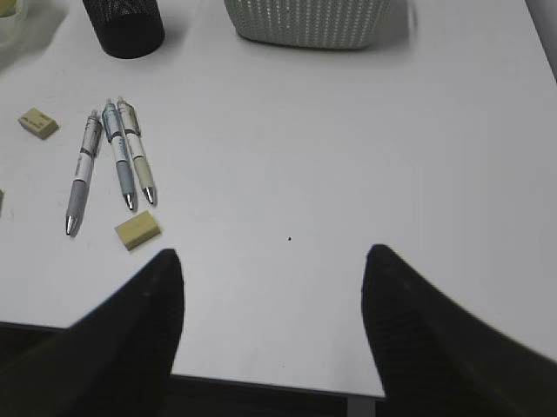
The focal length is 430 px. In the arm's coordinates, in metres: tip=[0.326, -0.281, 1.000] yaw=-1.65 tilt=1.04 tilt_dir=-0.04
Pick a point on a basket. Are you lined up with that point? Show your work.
Basket: at (305, 21)
Spot straight below the gripper: (291, 406)
Offset right in the picture: about 0.029 m
Offset up in the picture: about 0.356 m
Picture right, in the arm's axes = (cos(yaw), sin(yaw)) = (cos(-1.65), sin(-1.65)) = (-0.079, -0.997)
Picture up, in the arm's axes = (-sin(yaw), cos(yaw)) = (0.997, -0.079)
Move = offset right * picture right + offset up * picture up = 0.029 * (-0.079, -0.997) + 0.356 * (0.997, -0.079) = (0.353, -0.057) m
Goal = tip + move = (0.326, -0.281) + (0.353, -0.057) = (0.679, -0.338) m
Length of the move = sqrt(0.353^2 + (-0.057)^2) = 0.358 m
Lined up (within 0.02 m)? 0.358 >= 0.02, so no
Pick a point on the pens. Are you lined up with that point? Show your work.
Pens: at (120, 160)
Spot straight below the gripper: (291, 406)
Offset right in the picture: about -0.147 m
Offset up in the picture: about 0.202 m
Picture right, in the arm's axes = (cos(yaw), sin(yaw)) = (cos(-1.65), sin(-1.65)) = (-0.079, -0.997)
Picture up, in the arm's axes = (-sin(yaw), cos(yaw)) = (0.997, -0.079)
Move = offset right * picture right + offset up * picture up = -0.147 * (-0.079, -0.997) + 0.202 * (0.997, -0.079) = (0.213, 0.131) m
Goal = tip + move = (0.326, -0.281) + (0.213, 0.131) = (0.539, -0.150) m
Length of the move = sqrt(0.213^2 + 0.131^2) = 0.250 m
Lined up (within 0.02 m)? 0.250 >= 0.02, so no
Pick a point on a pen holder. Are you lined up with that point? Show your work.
Pen holder: at (126, 26)
Spot straight below the gripper: (291, 406)
Offset right in the picture: about -0.158 m
Offset up in the picture: about 0.355 m
Picture right, in the arm's axes = (cos(yaw), sin(yaw)) = (cos(-1.65), sin(-1.65)) = (-0.079, -0.997)
Picture up, in the arm's axes = (-sin(yaw), cos(yaw)) = (0.997, -0.079)
Move = offset right * picture right + offset up * picture up = -0.158 * (-0.079, -0.997) + 0.355 * (0.997, -0.079) = (0.366, 0.129) m
Goal = tip + move = (0.326, -0.281) + (0.366, 0.129) = (0.692, -0.152) m
Length of the move = sqrt(0.366^2 + 0.129^2) = 0.388 m
Lined up (within 0.02 m)? 0.388 >= 0.02, so no
